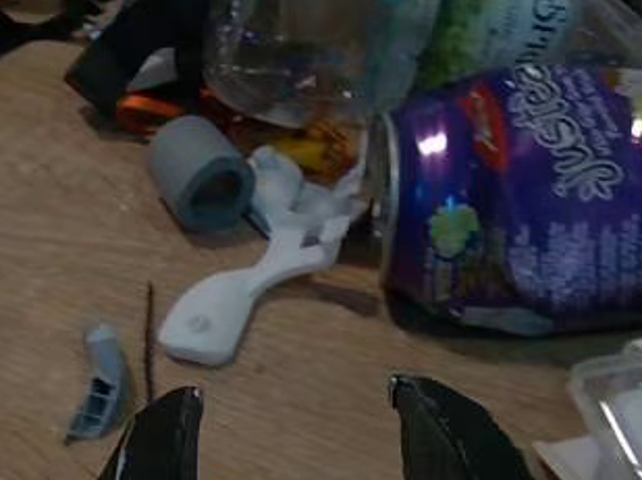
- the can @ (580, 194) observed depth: 225 mm
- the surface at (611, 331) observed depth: 253 mm
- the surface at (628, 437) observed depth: 177 mm
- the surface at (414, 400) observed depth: 98 mm
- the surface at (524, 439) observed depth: 215 mm
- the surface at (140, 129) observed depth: 360 mm
